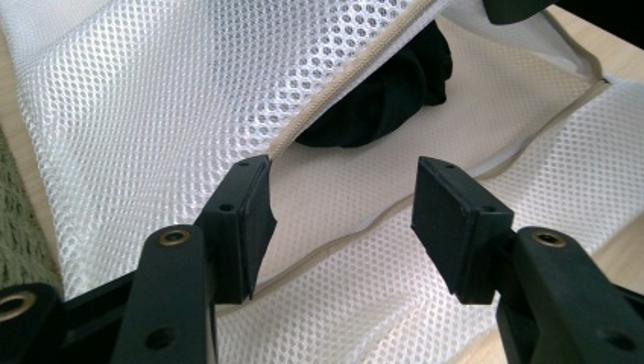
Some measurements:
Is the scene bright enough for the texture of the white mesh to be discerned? Yes, the scene is lit well enough for the texture of the mesh to be clearly discerned.
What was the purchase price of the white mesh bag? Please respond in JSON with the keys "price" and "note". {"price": null, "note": "The price of the white mesh bag cannot be determined from the photo."}
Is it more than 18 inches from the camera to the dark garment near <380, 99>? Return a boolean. false
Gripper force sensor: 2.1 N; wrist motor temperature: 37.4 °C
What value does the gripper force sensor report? It reports 2.1 N.
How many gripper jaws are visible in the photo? There are two gripper jaws visible.
